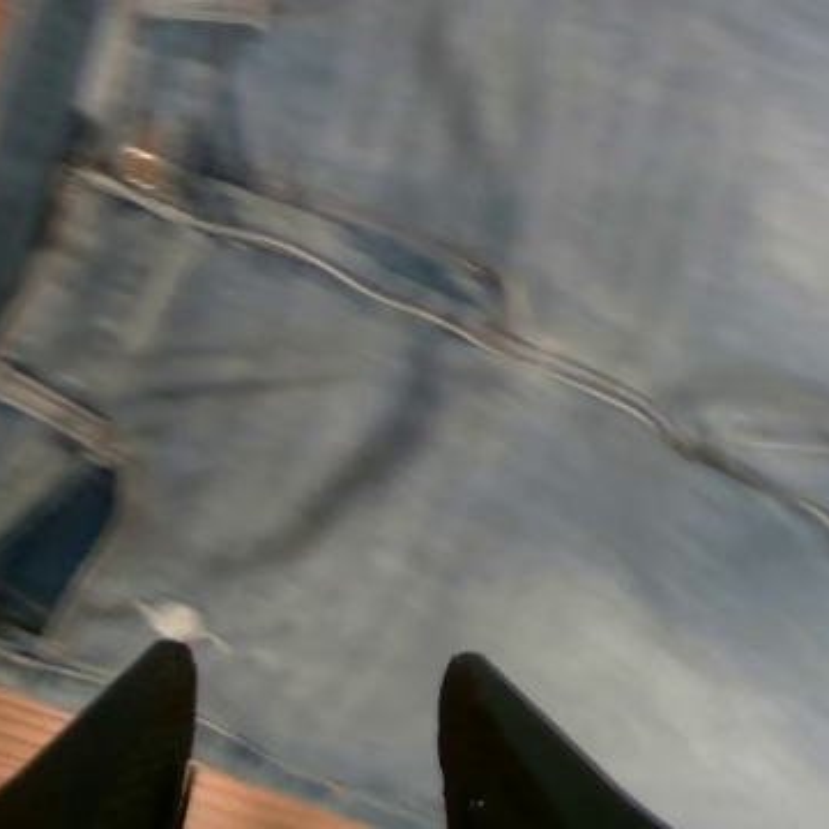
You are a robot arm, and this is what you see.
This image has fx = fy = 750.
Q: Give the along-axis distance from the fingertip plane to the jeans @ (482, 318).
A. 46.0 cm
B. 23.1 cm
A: B
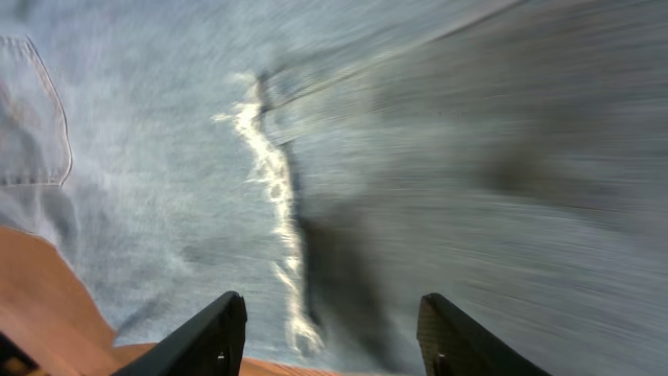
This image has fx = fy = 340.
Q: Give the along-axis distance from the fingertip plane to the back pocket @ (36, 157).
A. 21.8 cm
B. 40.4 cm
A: A
